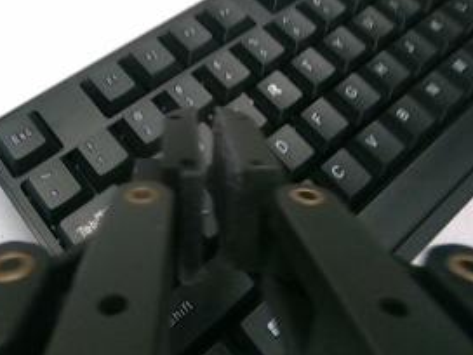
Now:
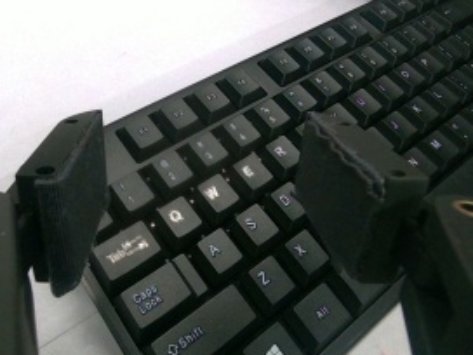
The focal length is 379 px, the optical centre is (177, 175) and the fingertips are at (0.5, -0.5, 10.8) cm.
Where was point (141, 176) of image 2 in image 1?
[113, 134]
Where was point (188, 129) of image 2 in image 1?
[164, 73]
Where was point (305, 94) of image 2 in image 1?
[301, 20]
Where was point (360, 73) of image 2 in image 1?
out of view
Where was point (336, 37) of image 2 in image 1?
out of view
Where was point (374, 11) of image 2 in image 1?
out of view
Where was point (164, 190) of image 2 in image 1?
[139, 146]
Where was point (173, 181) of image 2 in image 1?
[148, 136]
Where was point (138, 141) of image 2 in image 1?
[106, 93]
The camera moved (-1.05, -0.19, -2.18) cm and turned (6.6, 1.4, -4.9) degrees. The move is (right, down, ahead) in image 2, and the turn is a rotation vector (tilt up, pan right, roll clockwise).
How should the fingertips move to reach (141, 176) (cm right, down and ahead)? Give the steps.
Match in image 1: (113, 134)
Lens distortion: small
Without the rotation = (113, 134) rotated by (-6.6, -1.4, 4.9) degrees = (106, 172)
Shift in x = 106 - 141 = -35 px
Pixels from centre = 106 - 177 = -71 px
Depth = (focal length * move right - pixels from centre * move ahead) / shift = (379 * (-1.05) - (-71) * (-2.18)) / (-35) = (-397.95 - 154.78) / (-35) = -552.73 / (-35) = 15.8 cm
Right of the camera = (x - centre x) * depth / focal length = (141 - 177) * 15.8 / 379 = -1.5 cm
Down from the camera = (y - centre y) * depth / focal length = (176 - 175) * 15.8 / 379 = 0.0 cm
From the fingertips = (right, down, depth) - fingertips = (-1.5, 0.0, 15.8) - (0.5, -0.5, 10.8) = (-2.0, 0.5, 5.0) cm
Between the fingers? no
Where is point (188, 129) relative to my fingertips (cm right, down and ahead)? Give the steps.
Match in image 1: (164, 73)
Lens distortion: small
Without the rotation = (164, 73) rotated by (-6.6, -1.4, 4.9) degrees = (162, 117)
Shift in x = 162 - 188 = -26 px
Pixels from centre = 162 - 177 = -15 px
Depth = (focal length * move right - pixels from centre * move ahead) / shift = (379 * (-1.05) - (-15) * (-2.18)) / (-26) = (-397.95 - 32.7) / (-26) = -430.65 / (-26) = 16.6 cm
Right of the camera = (x - centre x) * depth / focal length = (188 - 177) * 16.6 / 379 = 0.5 cm
Down from the camera = (y - centre y) * depth / focal length = (129 - 175) * 16.6 / 379 = -2.0 cm
From the fingertips = (right, down, depth) - fingertips = (0.5, -2.0, 16.6) - (0.5, -0.5, 10.8) = (0.0, -1.5, 5.8) cm
Between the fingers? no
